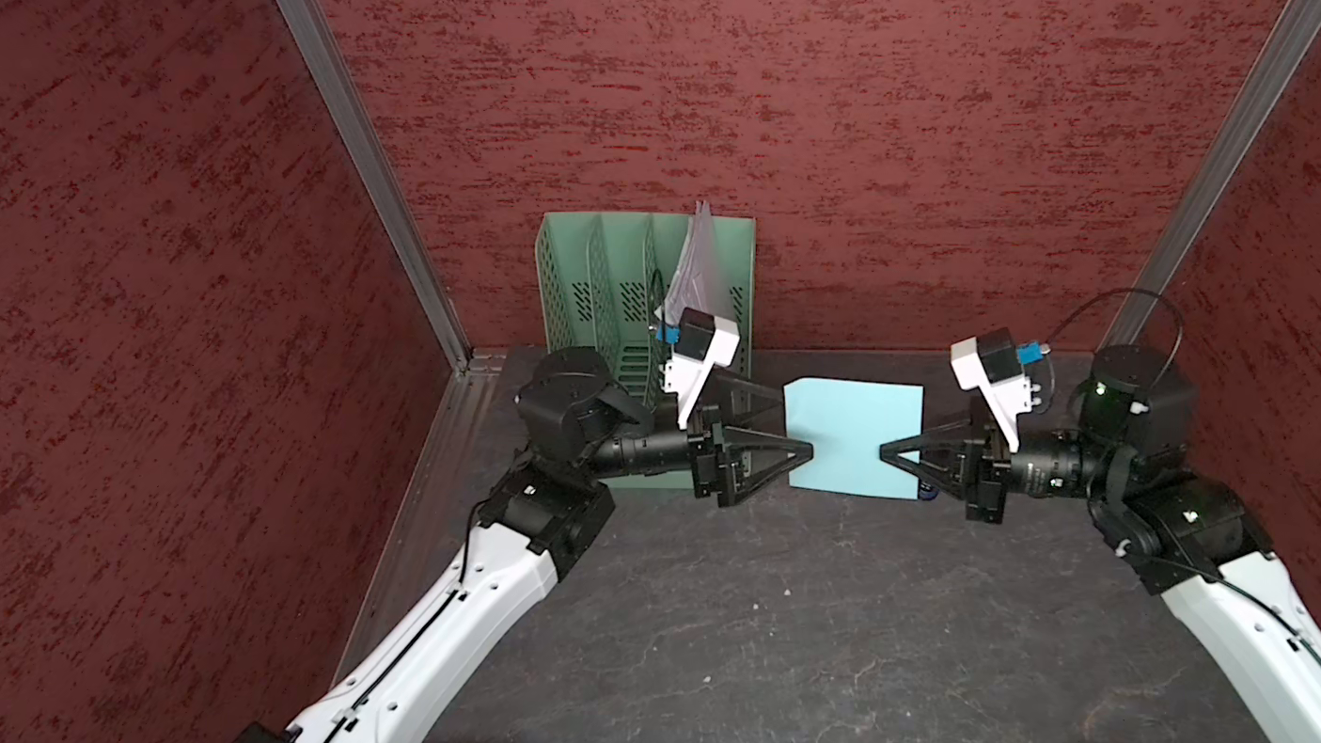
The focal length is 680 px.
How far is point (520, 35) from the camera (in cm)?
84.9
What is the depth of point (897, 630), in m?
0.911
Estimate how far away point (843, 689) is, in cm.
86.1
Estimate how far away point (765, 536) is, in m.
0.999
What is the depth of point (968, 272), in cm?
113.5
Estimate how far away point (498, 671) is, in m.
0.872
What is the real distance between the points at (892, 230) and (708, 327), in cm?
63.9
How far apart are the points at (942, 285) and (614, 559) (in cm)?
69.7
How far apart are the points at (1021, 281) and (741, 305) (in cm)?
47.5
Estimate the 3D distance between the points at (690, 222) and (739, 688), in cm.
64.3
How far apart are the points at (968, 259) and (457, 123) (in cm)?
79.3
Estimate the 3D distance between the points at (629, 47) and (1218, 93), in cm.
77.8
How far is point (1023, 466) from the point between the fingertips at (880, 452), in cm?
11.7
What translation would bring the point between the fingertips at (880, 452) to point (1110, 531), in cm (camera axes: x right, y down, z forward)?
15.2, 5.3, -9.4
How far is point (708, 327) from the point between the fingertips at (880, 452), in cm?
18.9
